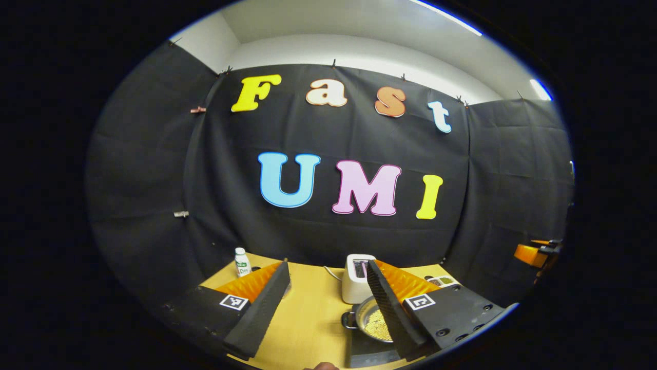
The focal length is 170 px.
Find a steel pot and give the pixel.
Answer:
(373, 322)

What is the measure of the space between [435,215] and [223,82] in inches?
69.89

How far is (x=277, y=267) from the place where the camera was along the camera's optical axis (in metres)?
0.125

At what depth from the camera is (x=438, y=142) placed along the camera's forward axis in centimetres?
79.4

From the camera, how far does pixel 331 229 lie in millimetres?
830

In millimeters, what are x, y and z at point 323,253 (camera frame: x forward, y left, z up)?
(833, 25, -399)

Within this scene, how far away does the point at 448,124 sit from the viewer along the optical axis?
2.539 ft

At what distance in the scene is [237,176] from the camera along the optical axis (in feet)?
2.648

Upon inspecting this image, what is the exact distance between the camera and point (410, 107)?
790 mm

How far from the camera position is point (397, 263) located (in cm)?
82.9

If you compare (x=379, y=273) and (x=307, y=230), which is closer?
(x=379, y=273)

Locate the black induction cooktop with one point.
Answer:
(365, 352)

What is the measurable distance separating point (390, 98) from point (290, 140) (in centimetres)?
64.9

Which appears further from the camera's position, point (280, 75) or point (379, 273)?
point (280, 75)

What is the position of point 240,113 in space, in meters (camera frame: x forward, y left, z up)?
(0.788, 0.519, 0.511)

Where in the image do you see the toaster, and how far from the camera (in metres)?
[358,277], 0.462 metres

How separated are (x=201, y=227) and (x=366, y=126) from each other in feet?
3.902

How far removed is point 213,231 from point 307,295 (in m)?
0.704

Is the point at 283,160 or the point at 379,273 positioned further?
the point at 283,160

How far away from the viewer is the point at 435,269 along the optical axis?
0.668m
